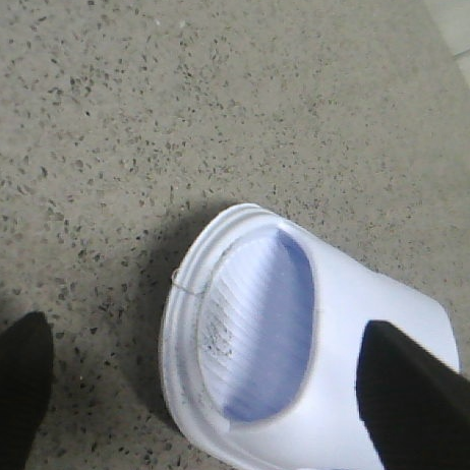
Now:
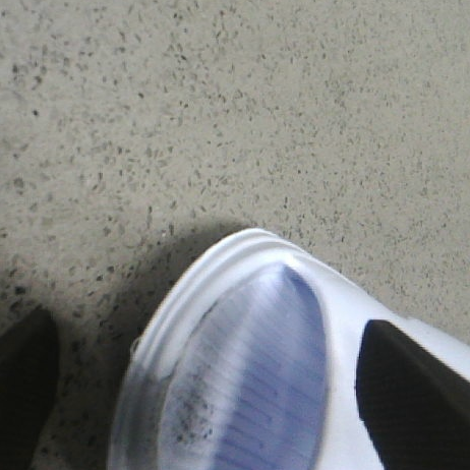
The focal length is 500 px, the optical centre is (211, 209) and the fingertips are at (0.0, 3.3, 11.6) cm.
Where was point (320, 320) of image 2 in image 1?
[311, 279]
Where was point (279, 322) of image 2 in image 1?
[276, 280]
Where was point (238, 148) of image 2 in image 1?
[234, 144]
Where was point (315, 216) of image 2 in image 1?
[299, 202]
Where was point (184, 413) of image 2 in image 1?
[211, 330]
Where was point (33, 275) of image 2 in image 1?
[92, 231]
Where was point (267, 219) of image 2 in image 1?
[260, 201]
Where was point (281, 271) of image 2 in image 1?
[276, 236]
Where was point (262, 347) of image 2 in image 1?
[265, 294]
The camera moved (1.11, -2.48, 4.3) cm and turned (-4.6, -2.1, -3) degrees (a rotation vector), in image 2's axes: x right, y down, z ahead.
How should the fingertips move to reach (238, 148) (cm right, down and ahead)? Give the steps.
Match in image 1: (234, 144)
Lens distortion: small
Without the rotation = (234, 144) rotated by (4.6, 2.1, 3) degrees = (257, 104)
Parallax in y = 104 - 148 = -44 px
Pixels from centre = 104 - 209 = -105 px
Depth = (focal length * move down - pixels from centre * move ahead) / parallax = (500 * (-2.48) - (-105) * 4.3) / (-44) = (-1240 - (-451.5)) / (-44) = -788.5 / (-44) = 17.9 cm
Right of the camera = (x - centre x) * depth / focal length = (238 - 211) * 17.9 / 500 = 1.0 cm
Down from the camera = (y - centre y) * depth / focal length = (148 - 209) * 17.9 / 500 = -2.2 cm
From the fingertips = (right, down, depth) - fingertips = (1.0, -2.2, 17.9) - (0.0, 3.3, 11.6) = (1.0, -5.5, 6.3) cm
Would closing now pinch that exact spot? no
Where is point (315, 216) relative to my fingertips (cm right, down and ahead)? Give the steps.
Match in image 1: (299, 202)
Lens distortion: small
Without the rotation = (299, 202) rotated by (4.6, 2.1, 3) degrees = (320, 167)
Parallax in y = 167 - 216 = -49 px
Pixels from centre = 167 - 209 = -42 px
Depth = (focal length * move down - pixels from centre * move ahead) / parallax = (500 * (-2.48) - (-42) * 4.3) / (-49) = (-1240 - (-180.6)) / (-49) = -1059.4 / (-49) = 21.6 cm
Right of the camera = (x - centre x) * depth / focal length = (315 - 211) * 21.6 / 500 = 4.5 cm
Down from the camera = (y - centre y) * depth / focal length = (216 - 209) * 21.6 / 500 = 0.3 cm
From the fingertips = (right, down, depth) - fingertips = (4.5, 0.3, 21.6) - (0.0, 3.3, 11.6) = (4.5, -3.0, 10.0) cm
Would closing now pinch that exact spot? no
